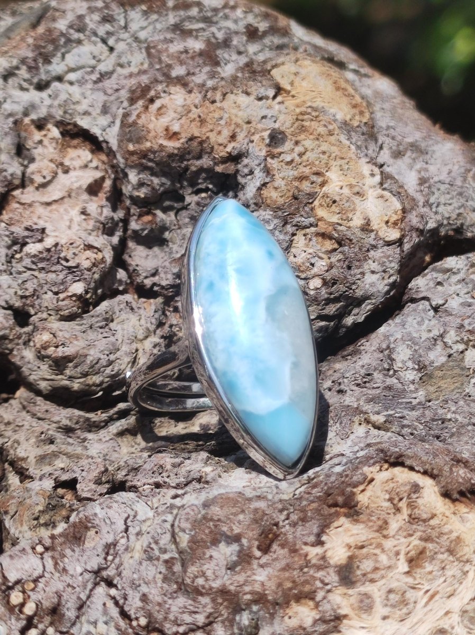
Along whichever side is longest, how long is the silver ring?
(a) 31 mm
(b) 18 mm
a
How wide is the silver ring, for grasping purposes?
21 mm
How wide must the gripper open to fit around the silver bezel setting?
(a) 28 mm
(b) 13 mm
b
